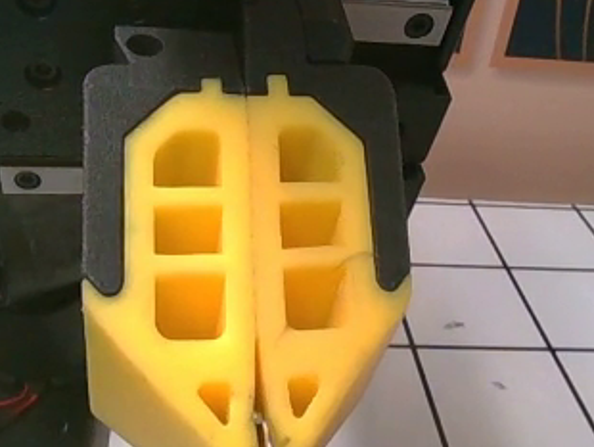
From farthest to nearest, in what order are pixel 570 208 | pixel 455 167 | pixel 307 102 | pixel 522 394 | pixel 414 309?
1. pixel 455 167
2. pixel 570 208
3. pixel 414 309
4. pixel 522 394
5. pixel 307 102

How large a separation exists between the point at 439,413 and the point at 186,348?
39.1cm

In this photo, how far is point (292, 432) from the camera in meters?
0.11

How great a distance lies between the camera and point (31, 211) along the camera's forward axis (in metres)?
0.36

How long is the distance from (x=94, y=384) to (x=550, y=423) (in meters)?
0.41

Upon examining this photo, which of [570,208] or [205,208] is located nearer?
[205,208]

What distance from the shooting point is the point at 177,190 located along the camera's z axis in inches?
4.55

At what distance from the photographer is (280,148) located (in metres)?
0.13

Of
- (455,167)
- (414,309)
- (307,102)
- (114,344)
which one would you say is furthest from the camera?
(455,167)

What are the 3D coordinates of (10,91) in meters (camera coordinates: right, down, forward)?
(-0.054, -0.025, 0.141)

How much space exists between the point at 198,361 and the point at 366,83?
0.06 m

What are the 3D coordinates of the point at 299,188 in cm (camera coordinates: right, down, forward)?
(0.0, -0.5, 12.1)

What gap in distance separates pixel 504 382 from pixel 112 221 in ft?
1.43

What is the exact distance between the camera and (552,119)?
75.4cm

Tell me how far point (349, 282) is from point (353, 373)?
0.01m

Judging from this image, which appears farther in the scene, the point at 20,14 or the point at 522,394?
the point at 522,394

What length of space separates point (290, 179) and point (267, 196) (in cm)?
1.3

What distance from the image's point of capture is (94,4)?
0.431ft

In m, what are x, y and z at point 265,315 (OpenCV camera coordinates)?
(-0.005, 0.014, 0.112)

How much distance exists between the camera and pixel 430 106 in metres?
0.17

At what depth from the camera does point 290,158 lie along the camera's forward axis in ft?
0.42

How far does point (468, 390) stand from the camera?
49.0cm
